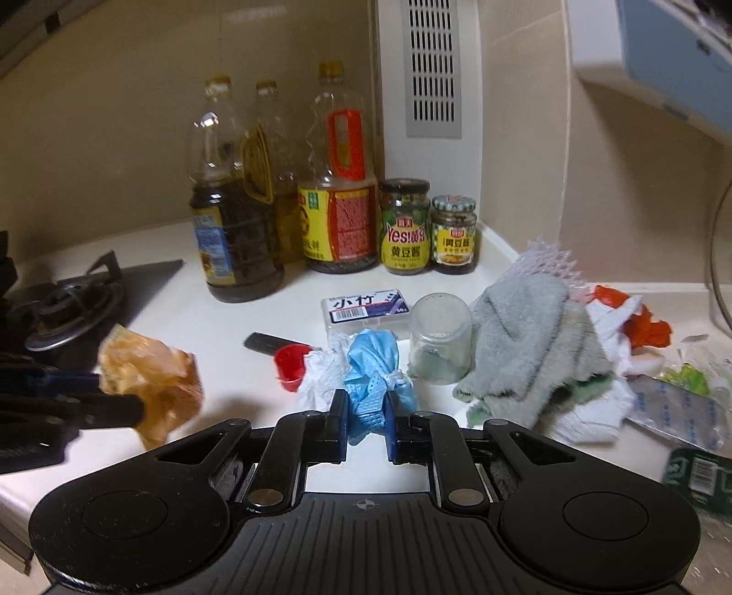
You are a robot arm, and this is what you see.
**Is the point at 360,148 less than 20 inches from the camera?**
yes

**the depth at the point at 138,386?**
6.0 inches

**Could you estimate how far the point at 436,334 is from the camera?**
9.6 inches

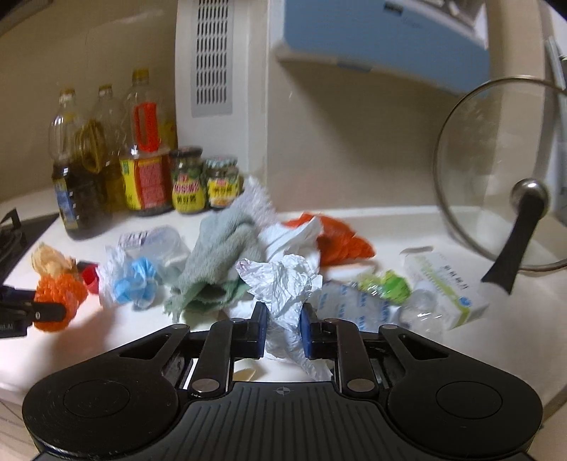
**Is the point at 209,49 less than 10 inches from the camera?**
no

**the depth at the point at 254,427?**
1.7 inches

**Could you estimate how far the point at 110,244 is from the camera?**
15.7 inches

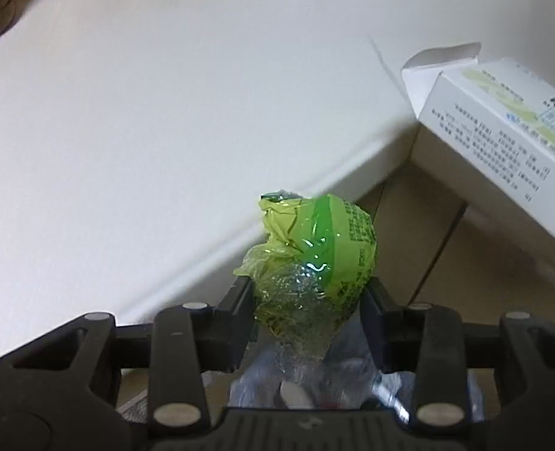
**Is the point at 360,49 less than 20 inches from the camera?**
yes

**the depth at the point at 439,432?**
2.3 inches

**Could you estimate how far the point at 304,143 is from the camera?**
10.4 inches

